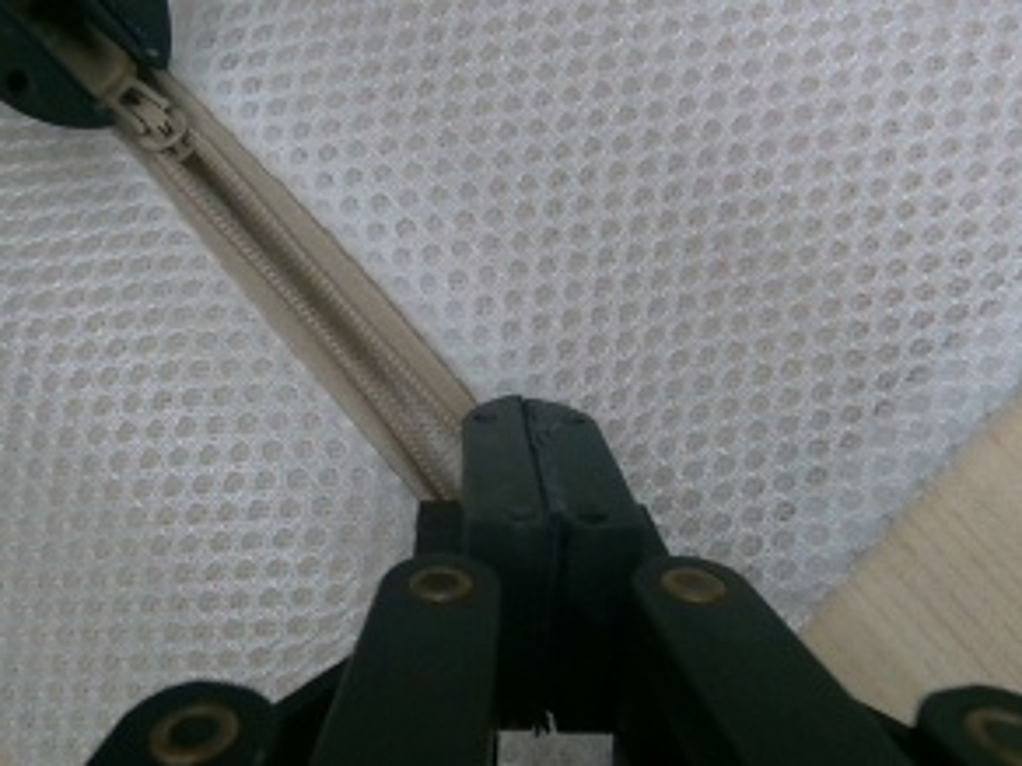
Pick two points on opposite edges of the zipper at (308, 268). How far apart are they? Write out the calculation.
True size ≈ 1.4 cm
Endpoints: (261, 310), (337, 244)
Apparent size = √((337 − 261)² + (310 − 244)²) = 101 px
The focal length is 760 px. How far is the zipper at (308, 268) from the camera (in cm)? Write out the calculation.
Depth = focal length × true size ÷ apparent size = 760 × 1.4 ÷ 101 = 10.5 cm
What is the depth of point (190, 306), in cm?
11.9
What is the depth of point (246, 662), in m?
0.098
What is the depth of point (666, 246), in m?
0.114
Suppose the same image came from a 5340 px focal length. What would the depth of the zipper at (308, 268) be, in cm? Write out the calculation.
Depth = focal length × true size ÷ apparent size = 5340 × 1.4 ÷ 101 = 74.0 cm
